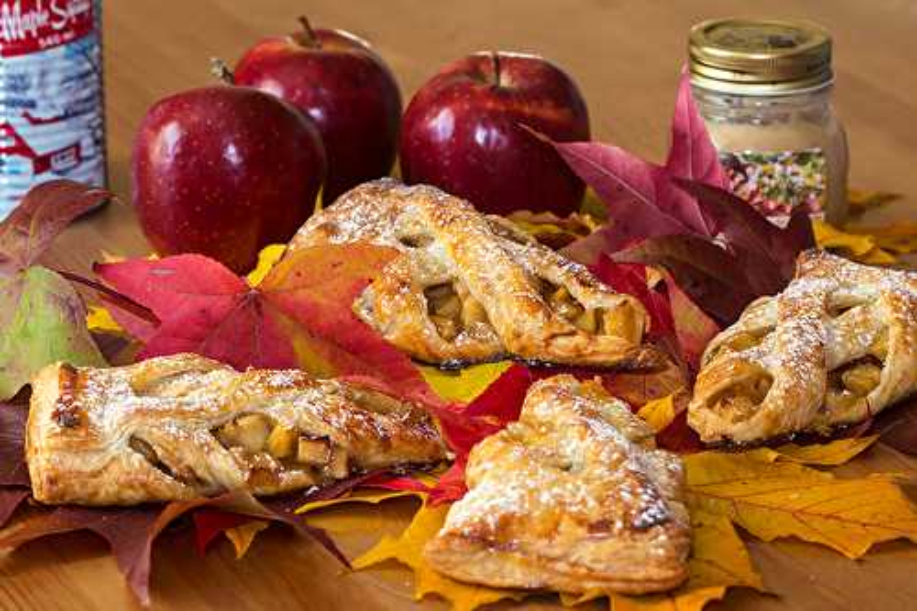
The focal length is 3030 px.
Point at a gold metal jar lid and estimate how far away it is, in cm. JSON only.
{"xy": [760, 55], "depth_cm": 123.2}
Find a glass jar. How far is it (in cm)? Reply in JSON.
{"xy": [773, 114], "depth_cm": 124.1}
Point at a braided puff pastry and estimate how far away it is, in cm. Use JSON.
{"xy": [209, 432], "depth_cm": 103.3}
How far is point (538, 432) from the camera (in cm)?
102.5
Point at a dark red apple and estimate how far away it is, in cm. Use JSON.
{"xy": [224, 173], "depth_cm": 123.2}
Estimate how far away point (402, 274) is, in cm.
113.7
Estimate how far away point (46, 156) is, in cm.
129.4
